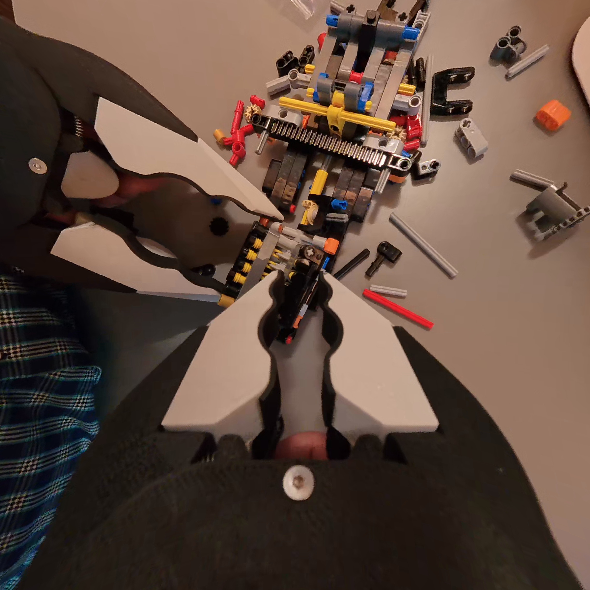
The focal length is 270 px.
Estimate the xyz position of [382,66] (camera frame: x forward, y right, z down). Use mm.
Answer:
(160, 53, -137)

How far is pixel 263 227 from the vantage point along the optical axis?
0.164m

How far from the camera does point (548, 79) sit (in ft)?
0.518

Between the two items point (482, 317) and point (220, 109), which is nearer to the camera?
point (482, 317)

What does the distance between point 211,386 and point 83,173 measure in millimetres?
142

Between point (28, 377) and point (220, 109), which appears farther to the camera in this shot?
point (220, 109)

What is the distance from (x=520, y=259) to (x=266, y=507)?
19.0cm

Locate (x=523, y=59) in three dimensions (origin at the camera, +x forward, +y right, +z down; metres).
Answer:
(0.158, 0.138, -0.142)

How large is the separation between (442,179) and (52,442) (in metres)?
0.302

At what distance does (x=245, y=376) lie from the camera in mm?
75

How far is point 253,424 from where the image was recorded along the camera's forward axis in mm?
70

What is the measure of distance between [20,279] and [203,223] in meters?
0.114

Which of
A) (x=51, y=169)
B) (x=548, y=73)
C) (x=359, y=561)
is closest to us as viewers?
(x=359, y=561)

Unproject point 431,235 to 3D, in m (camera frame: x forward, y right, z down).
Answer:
(0.169, 0.088, -0.038)

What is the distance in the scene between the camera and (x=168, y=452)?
5.8 cm

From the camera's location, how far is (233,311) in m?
0.101

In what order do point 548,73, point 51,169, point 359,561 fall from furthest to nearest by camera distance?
point 548,73, point 51,169, point 359,561

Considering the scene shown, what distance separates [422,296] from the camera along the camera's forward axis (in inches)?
6.66

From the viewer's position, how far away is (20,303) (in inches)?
6.42

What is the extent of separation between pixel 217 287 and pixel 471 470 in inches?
6.03

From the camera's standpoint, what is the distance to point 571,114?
0.154 meters

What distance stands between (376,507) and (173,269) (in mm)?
149

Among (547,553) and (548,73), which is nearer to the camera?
(547,553)
